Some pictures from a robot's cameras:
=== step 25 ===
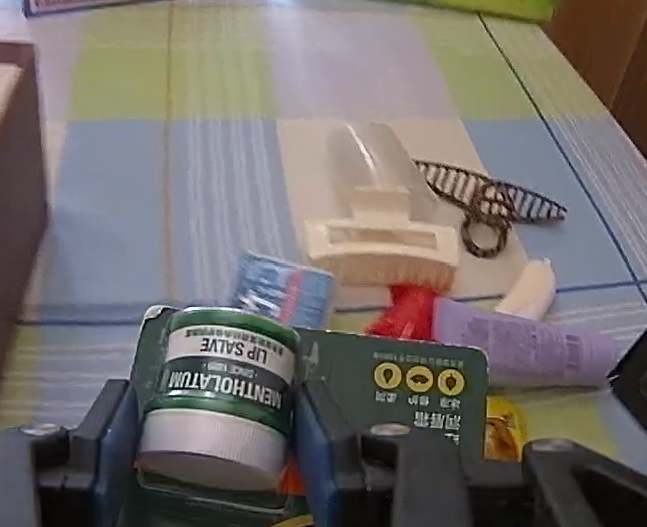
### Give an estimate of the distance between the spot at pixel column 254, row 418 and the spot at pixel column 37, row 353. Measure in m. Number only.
0.262

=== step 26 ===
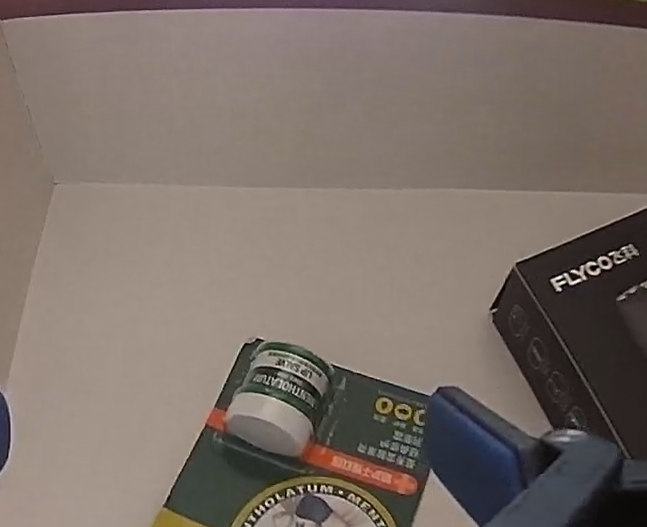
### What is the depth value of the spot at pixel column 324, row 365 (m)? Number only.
0.278

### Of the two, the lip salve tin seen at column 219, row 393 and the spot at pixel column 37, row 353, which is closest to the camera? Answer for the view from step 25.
lip salve tin seen at column 219, row 393

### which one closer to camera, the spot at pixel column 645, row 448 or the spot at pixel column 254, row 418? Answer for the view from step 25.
spot at pixel column 254, row 418

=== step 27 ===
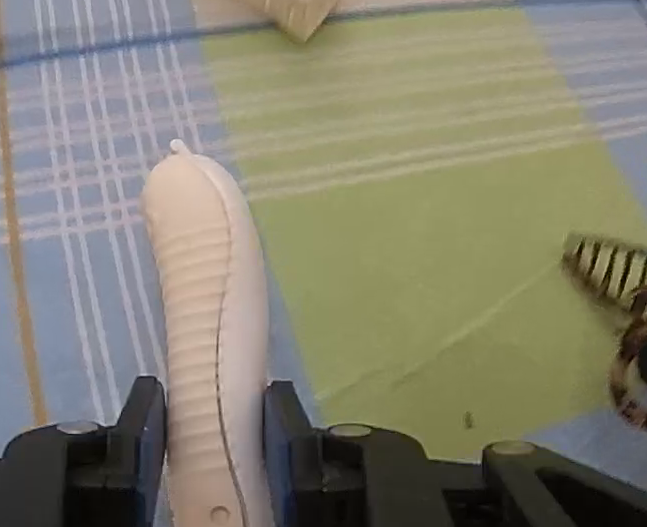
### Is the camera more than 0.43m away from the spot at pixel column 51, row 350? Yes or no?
No.

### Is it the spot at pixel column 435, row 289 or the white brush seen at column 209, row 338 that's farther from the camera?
spot at pixel column 435, row 289

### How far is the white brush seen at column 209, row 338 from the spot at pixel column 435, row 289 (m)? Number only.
0.111

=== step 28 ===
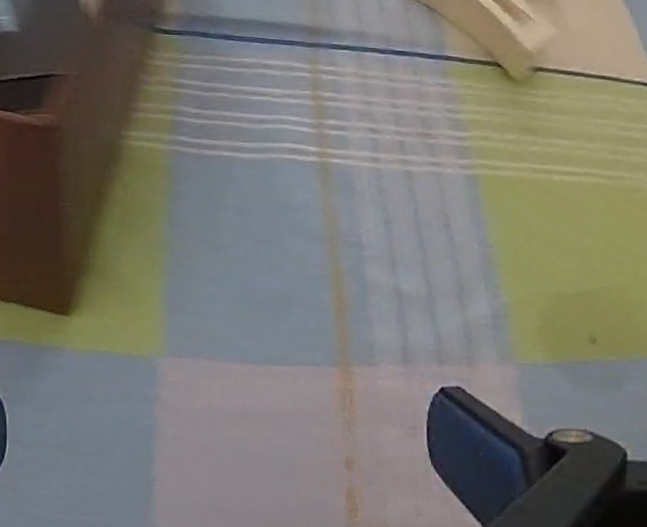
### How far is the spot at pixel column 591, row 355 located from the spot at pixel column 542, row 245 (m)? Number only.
0.058

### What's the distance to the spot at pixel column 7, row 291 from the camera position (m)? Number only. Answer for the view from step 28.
0.255

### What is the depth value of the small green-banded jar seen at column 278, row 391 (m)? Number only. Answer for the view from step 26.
0.263

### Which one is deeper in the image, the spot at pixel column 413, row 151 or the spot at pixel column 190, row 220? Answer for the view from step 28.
spot at pixel column 413, row 151

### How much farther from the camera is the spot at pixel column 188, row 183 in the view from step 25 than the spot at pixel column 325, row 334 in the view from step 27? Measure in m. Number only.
0.239

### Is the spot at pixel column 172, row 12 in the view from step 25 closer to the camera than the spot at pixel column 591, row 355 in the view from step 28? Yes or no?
No.

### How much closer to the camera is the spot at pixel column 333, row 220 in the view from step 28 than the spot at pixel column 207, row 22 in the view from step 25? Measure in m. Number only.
0.285

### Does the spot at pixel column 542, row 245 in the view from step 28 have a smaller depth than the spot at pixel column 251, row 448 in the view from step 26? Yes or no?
No.

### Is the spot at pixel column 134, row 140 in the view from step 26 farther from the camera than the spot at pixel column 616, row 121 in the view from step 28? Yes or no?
No.

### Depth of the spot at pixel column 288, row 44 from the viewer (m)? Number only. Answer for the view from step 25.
0.598

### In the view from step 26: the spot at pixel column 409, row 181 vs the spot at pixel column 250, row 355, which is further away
spot at pixel column 409, row 181

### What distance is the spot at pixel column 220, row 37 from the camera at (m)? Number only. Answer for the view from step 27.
0.268

